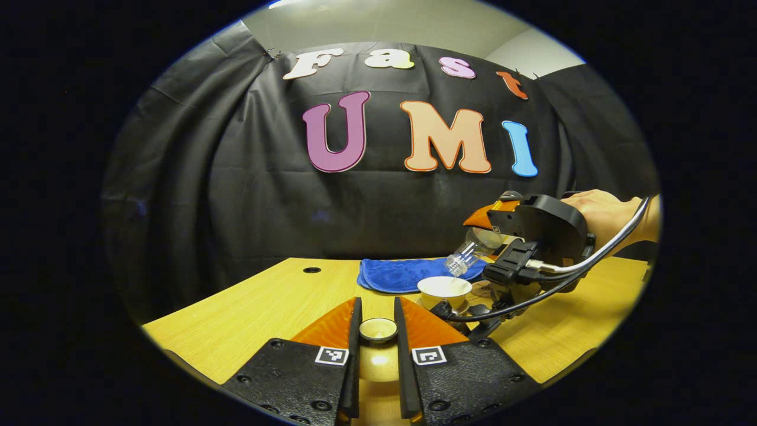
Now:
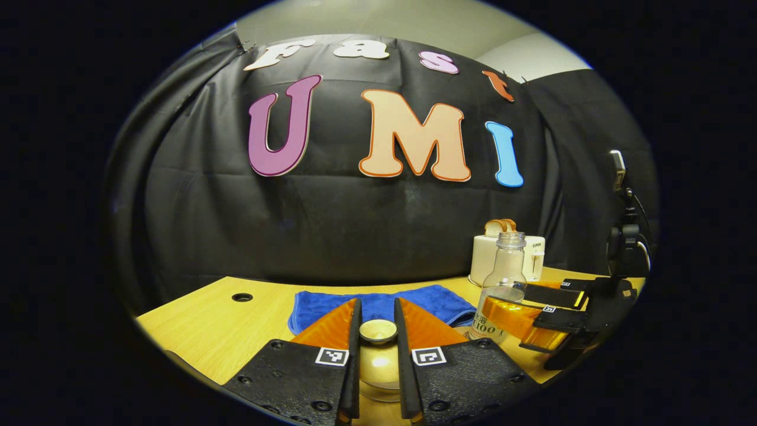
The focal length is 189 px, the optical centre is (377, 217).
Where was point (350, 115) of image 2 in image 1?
[393, 123]
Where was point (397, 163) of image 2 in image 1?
[433, 160]
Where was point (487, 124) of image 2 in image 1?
[504, 123]
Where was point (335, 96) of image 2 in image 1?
[377, 106]
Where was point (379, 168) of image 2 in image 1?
[420, 164]
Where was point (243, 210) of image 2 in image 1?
[308, 200]
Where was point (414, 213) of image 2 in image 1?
[447, 198]
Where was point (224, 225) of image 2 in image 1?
[290, 213]
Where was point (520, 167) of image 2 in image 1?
[534, 159]
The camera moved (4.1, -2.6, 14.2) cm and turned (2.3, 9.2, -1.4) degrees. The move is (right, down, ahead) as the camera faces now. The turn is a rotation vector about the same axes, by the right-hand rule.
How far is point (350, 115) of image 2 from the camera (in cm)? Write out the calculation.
Match in image 1: (393, 123)
Lens distortion: too large to triangulate
Estimated depth ≈ 44.5 cm
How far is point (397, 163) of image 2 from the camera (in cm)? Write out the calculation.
Match in image 1: (433, 160)
Lens distortion: too large to triangulate
Estimated depth ≈ 46.3 cm
